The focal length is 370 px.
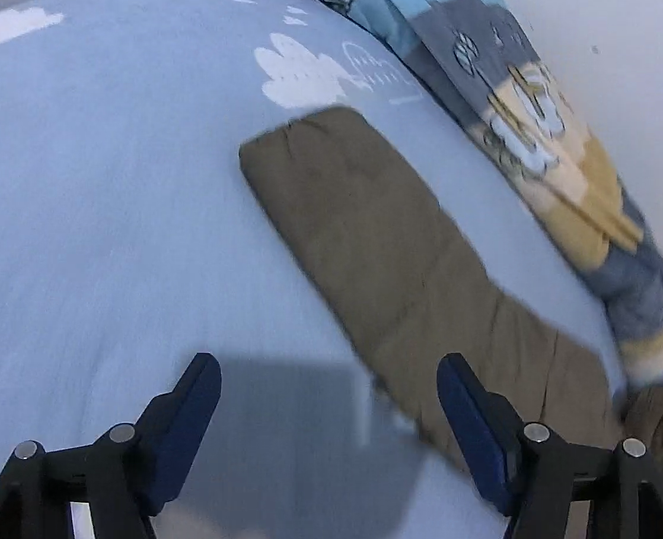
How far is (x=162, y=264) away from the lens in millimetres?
176

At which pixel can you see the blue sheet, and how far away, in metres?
(35, 196), 0.145 metres

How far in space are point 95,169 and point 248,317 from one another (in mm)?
124

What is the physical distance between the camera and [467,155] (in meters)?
0.425

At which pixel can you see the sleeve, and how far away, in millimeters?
(392, 244), 236 millimeters

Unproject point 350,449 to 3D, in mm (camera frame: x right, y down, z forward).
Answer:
(10, 100, 184)

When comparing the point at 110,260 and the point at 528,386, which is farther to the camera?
the point at 528,386

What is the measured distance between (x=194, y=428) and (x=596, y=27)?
1.050 metres

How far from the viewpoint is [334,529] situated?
6.21 inches

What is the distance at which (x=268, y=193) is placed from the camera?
0.705 ft

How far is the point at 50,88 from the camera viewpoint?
0.167 metres

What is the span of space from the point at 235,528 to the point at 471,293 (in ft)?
0.731

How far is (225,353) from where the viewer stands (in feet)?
0.574

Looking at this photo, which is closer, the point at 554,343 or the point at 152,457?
the point at 152,457

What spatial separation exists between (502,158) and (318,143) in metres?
0.324

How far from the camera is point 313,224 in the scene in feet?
0.709

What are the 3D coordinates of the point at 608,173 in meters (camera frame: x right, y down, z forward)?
(0.469, -0.159, 0.471)

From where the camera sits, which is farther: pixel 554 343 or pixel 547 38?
pixel 547 38

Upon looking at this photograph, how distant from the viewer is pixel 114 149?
0.183 metres
